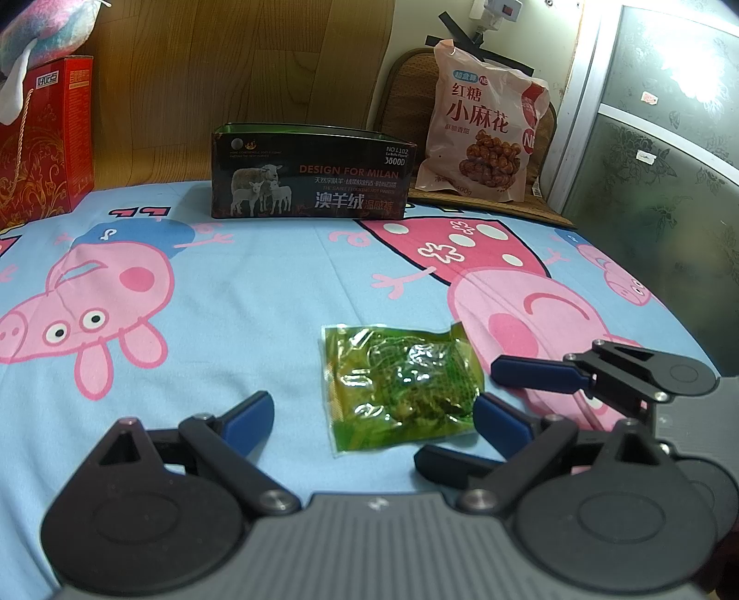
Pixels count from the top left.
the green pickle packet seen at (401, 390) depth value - 16.3 cm
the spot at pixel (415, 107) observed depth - 45.8 cm
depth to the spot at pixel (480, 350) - 21.1 cm
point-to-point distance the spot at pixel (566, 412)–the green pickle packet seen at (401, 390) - 10.9 cm
